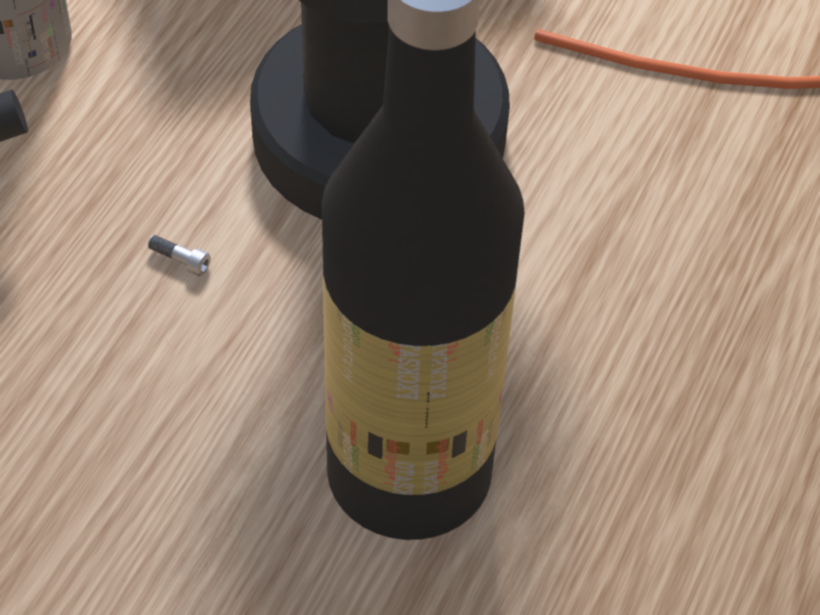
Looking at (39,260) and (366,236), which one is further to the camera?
(39,260)

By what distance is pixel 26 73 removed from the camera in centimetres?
93.5

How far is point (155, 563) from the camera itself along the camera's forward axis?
0.77m

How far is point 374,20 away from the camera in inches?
30.59

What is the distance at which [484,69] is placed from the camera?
90.9 cm

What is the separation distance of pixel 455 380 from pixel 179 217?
0.26 meters

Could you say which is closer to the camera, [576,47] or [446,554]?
[446,554]

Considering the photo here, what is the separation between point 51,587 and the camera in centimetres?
76.6

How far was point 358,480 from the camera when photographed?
75.8 cm

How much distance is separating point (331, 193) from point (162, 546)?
213mm

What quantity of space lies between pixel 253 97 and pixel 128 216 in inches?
3.44

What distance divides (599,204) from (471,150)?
0.977 feet

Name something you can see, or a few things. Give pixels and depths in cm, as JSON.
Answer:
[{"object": "bottle", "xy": [418, 287], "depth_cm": 63.4}]

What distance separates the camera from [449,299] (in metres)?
0.64

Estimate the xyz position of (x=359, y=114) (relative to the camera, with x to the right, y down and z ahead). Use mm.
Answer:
(-25, -94, 858)

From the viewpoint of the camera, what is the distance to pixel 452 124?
1.970 ft

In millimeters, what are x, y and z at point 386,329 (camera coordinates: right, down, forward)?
(-9, 8, 659)

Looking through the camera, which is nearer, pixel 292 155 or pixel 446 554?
pixel 446 554
